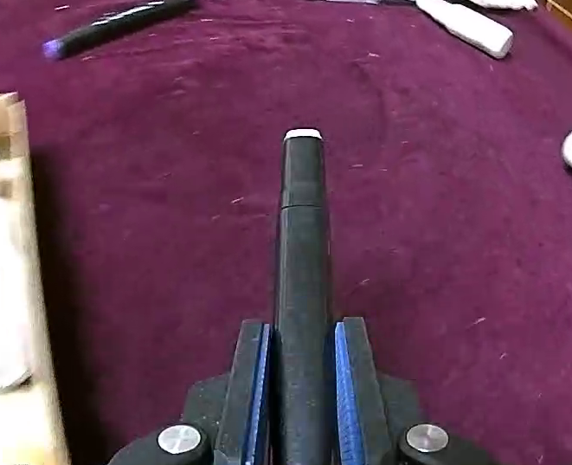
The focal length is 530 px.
Nearer to camera: the spot at (x=537, y=410), or the spot at (x=66, y=62)? The spot at (x=537, y=410).
What depth does the camera see the spot at (x=141, y=306) at? I need it in cm. 22.4 cm.
How far does the spot at (x=357, y=279) lie from the point of view of this shot? I need it in cm. 25.3 cm.
